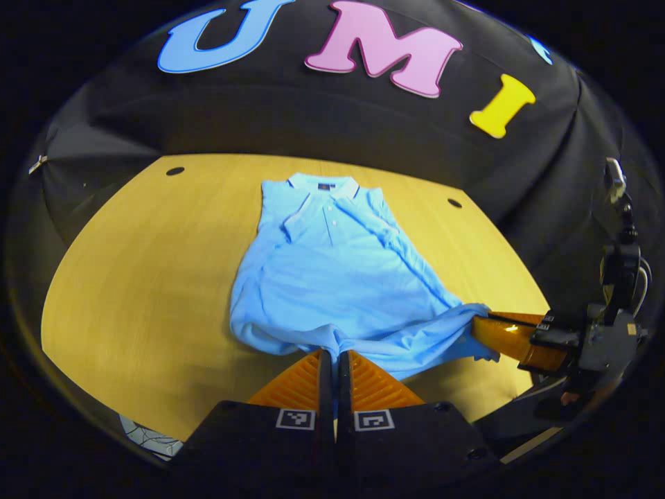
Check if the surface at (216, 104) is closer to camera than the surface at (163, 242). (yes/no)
no
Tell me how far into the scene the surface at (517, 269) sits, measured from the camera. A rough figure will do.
17 in
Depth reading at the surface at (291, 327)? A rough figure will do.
10 in
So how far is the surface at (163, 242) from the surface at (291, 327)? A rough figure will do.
11 in
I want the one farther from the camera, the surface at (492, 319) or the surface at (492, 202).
the surface at (492, 202)
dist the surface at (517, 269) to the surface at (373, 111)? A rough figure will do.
24 in
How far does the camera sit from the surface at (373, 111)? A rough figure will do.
18 in
